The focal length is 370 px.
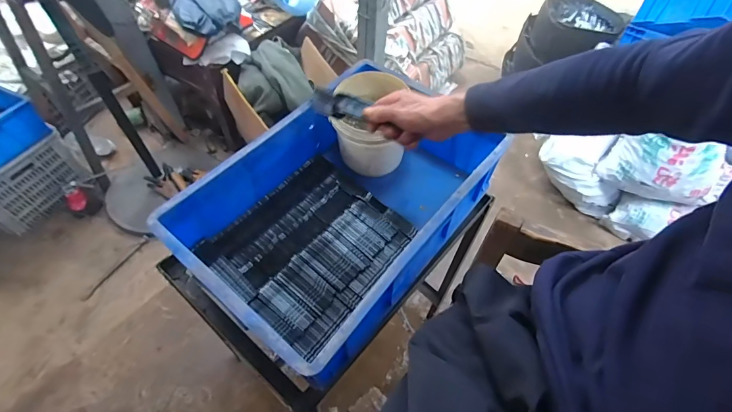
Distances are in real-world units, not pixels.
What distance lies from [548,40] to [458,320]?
5.270 feet

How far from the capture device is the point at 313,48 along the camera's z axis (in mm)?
1495

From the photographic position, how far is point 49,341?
120.2cm

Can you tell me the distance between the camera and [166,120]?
1707mm

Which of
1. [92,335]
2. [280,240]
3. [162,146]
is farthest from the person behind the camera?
[162,146]

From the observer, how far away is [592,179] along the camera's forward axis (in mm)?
1456

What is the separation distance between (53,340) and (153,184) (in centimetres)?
62.4

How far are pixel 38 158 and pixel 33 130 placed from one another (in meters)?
0.107

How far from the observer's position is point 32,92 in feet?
4.703

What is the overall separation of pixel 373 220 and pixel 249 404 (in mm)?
849

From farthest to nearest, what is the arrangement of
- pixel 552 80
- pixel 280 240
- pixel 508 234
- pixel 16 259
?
1. pixel 16 259
2. pixel 280 240
3. pixel 508 234
4. pixel 552 80

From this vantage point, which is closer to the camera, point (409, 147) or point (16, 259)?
point (409, 147)

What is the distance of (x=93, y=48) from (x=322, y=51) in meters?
0.877

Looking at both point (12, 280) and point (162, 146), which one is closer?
point (12, 280)

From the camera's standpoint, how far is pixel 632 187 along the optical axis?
1.381 meters

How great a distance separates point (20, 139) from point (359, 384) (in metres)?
1.434

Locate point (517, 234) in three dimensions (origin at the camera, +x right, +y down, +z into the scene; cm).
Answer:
(18.6, 3.5, 45.3)

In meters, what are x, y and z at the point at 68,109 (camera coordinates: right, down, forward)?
(-1.158, -0.376, 1.436)

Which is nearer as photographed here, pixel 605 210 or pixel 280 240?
pixel 280 240

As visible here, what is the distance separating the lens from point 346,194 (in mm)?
722

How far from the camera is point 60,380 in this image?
1.124 metres

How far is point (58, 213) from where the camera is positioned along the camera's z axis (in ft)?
4.846

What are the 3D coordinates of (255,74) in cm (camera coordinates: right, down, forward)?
(-41.6, -49.5, 138.2)
